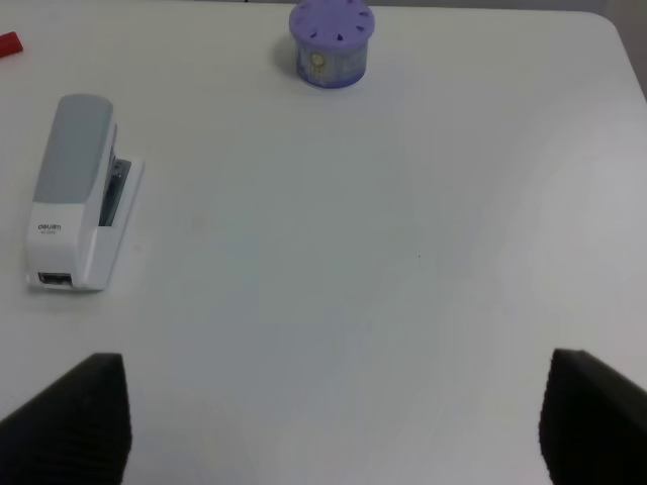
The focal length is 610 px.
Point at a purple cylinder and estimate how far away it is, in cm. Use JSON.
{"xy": [332, 42], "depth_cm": 51.1}
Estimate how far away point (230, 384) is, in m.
0.40
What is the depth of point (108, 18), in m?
0.63
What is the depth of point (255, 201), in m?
0.49
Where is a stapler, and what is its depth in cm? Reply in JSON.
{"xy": [77, 191], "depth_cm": 40.2}
